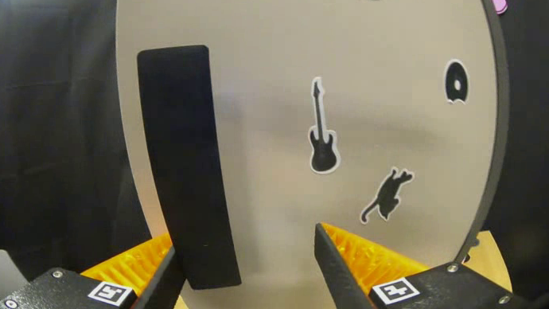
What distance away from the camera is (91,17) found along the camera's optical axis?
0.864 m

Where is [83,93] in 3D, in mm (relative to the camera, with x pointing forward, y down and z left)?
(906, -284, 847)

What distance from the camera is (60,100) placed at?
792 millimetres

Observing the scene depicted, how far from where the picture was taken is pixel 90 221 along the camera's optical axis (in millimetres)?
908

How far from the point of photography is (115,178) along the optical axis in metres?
1.061

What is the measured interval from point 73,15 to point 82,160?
0.784 m

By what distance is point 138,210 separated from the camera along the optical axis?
1.152m

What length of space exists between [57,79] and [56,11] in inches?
14.76

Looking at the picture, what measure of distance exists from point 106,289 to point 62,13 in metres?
1.321

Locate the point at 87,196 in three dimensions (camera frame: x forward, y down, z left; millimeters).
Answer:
(911, 241, 800)

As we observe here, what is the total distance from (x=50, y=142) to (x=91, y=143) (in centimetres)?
21.3

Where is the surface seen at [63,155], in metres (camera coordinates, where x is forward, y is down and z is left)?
(0.814, 0.041, 0.856)

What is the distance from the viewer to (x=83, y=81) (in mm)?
897

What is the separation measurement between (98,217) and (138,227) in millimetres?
234

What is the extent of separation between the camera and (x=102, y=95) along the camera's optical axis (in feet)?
3.291

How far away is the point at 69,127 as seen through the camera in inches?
33.32

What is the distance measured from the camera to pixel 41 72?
2.235ft
